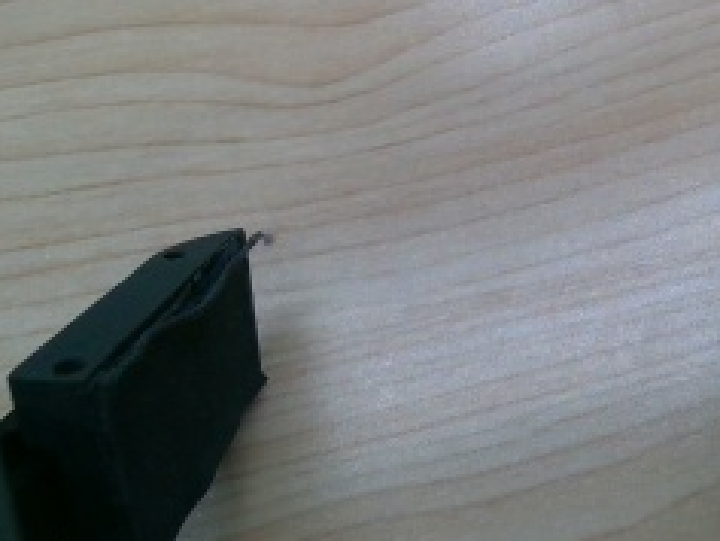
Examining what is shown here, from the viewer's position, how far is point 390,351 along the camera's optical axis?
0.342 feet

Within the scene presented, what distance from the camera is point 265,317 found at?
11.0cm

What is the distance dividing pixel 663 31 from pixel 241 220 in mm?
88

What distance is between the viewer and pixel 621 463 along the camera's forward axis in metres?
0.091

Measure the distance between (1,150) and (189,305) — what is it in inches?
2.98

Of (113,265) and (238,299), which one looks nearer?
(238,299)

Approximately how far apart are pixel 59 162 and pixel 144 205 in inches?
0.77

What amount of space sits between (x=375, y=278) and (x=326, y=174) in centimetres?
2.2

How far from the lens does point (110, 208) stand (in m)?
0.124

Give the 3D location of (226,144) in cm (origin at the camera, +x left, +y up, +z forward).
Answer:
(2.4, 2.3, 12.5)

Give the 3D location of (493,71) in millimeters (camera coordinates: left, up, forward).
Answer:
(-26, 38, 123)

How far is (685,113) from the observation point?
11.2cm

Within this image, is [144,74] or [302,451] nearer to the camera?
[302,451]

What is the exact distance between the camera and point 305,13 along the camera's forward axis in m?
0.136

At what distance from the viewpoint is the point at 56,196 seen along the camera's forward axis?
0.127m

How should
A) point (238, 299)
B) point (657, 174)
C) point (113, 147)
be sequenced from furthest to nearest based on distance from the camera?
1. point (113, 147)
2. point (657, 174)
3. point (238, 299)

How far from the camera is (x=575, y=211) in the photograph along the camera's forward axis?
10.8cm

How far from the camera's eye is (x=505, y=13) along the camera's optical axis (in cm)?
12.8

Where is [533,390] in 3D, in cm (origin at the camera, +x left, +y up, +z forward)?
(-2.6, -1.8, 9.8)

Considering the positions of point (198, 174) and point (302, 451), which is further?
point (198, 174)

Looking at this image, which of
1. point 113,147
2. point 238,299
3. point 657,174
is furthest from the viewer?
point 113,147

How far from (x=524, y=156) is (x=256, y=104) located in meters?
0.051
